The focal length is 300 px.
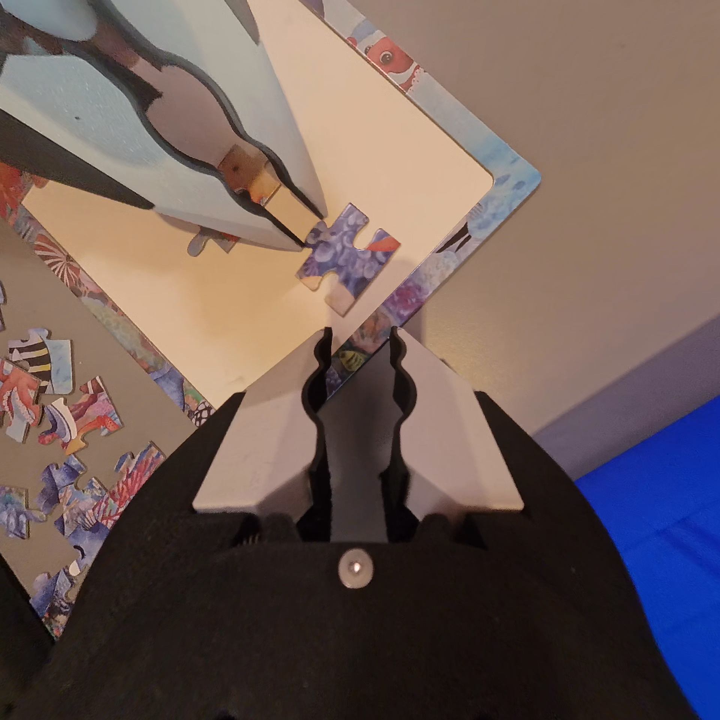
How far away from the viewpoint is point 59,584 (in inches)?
7.82

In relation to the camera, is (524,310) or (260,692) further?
(524,310)

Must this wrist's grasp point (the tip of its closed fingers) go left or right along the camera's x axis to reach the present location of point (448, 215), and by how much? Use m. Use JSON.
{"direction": "right", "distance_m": 0.043}

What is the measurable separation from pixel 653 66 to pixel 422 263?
0.410 feet

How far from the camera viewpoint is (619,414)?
0.462 ft

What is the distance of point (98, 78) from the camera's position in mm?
87

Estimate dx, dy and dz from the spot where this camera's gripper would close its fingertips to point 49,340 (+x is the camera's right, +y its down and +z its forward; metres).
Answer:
(-0.194, 0.003, 0.036)

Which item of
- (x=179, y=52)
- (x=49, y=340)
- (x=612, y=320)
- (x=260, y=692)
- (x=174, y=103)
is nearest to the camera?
(x=260, y=692)

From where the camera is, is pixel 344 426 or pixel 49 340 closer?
pixel 344 426

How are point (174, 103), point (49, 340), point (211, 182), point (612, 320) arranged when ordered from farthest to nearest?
point (49, 340), point (174, 103), point (612, 320), point (211, 182)

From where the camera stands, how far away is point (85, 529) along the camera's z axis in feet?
0.633

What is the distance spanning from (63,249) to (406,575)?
0.825ft

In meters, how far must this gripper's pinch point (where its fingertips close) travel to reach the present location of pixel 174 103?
0.163

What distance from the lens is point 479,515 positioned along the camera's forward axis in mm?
62

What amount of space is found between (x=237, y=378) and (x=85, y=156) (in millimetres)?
107

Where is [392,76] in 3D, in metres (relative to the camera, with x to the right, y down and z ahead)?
(0.016, -0.138, 0.147)

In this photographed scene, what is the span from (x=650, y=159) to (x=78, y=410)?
33.0 centimetres

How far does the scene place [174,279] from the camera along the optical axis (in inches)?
6.80

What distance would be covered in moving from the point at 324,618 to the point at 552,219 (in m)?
0.170

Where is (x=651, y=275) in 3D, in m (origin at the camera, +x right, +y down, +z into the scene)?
(0.131, -0.038, 0.135)

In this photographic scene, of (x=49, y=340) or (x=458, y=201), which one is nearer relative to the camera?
(x=458, y=201)

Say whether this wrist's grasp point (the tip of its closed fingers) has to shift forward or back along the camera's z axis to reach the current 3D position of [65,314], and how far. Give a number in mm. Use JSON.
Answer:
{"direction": "forward", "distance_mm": 33}

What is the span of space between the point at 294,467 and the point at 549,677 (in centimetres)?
5.3

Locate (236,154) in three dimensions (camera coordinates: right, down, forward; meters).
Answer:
(-0.066, -0.110, 0.162)

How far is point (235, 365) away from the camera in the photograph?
17.0cm

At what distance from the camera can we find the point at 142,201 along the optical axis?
10.8 cm

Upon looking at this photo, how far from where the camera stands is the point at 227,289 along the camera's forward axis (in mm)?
168
